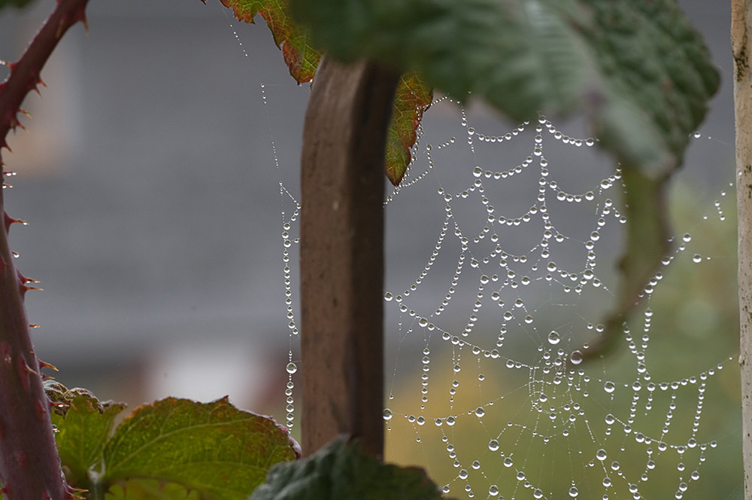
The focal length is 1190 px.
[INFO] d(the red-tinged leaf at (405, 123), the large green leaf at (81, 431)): 130 millimetres.
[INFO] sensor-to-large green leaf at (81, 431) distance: 347 millimetres.
